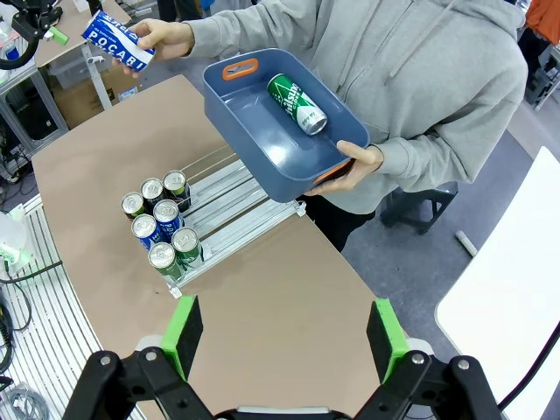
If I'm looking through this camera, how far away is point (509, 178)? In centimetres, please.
215.3 cm or so.
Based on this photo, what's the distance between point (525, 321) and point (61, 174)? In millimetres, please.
My estimate is 1475 mm.
